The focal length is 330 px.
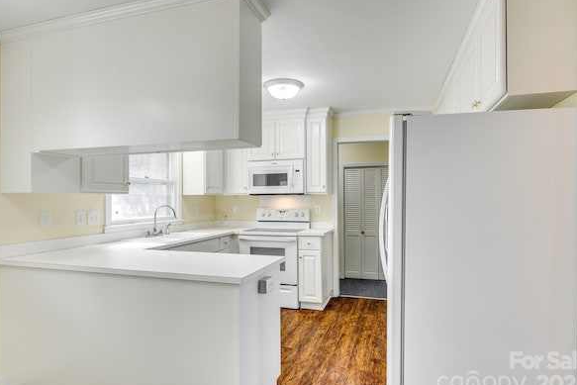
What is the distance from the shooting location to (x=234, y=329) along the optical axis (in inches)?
64.3

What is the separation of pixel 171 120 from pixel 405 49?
1753mm

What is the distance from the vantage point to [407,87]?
3291mm

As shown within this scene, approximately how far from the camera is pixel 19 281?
2.12 m

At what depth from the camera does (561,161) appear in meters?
1.39

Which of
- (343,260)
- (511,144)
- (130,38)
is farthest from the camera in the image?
(343,260)

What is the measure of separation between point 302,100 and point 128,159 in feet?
6.26

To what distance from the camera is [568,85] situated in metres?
1.45

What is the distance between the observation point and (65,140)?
208cm

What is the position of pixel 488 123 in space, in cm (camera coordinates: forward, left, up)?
(145, -89, 31)

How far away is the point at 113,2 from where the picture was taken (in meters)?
1.84

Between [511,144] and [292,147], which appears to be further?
[292,147]

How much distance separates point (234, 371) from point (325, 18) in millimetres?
2046

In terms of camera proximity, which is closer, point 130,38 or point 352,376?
point 130,38

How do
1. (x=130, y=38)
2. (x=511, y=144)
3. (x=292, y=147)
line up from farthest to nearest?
(x=292, y=147) → (x=130, y=38) → (x=511, y=144)

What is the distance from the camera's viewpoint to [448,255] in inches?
58.4

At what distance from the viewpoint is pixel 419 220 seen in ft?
4.98

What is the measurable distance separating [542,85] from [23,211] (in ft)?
10.3

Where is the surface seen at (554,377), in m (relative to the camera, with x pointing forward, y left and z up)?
(1.38, -1.14, -0.79)

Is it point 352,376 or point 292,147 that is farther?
point 292,147

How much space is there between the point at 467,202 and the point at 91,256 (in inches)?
87.6

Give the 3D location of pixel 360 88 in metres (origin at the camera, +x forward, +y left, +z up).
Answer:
(3.33, -0.73, 1.04)

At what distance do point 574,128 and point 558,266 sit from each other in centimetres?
59
